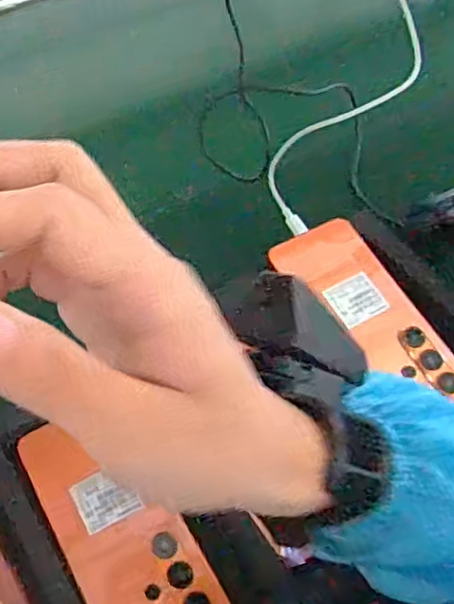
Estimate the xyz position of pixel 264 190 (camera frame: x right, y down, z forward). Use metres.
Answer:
(0.029, -0.095, 0.546)

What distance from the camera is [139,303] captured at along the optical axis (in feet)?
0.581

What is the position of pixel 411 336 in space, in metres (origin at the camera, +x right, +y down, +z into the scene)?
(0.137, 0.025, 0.509)

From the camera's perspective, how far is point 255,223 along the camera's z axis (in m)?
0.550

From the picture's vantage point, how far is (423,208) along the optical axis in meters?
0.562

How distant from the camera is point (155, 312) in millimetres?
178

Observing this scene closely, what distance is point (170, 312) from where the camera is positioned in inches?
7.12

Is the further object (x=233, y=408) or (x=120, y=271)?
(x=233, y=408)

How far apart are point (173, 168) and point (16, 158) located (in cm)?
41.8

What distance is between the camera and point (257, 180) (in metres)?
0.550

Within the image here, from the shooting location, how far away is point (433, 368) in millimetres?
493

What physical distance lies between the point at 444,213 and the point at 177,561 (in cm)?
34.0

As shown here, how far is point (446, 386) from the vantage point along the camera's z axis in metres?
0.487

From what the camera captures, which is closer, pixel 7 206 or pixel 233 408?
pixel 7 206

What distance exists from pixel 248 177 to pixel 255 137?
37 millimetres

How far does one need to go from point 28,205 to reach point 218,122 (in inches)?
17.05

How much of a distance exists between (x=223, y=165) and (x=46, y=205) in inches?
16.32

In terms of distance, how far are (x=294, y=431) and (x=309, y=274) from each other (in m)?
0.310

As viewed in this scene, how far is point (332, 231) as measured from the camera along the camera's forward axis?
1.732 ft

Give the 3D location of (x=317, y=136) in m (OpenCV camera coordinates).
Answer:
(0.089, -0.169, 0.665)
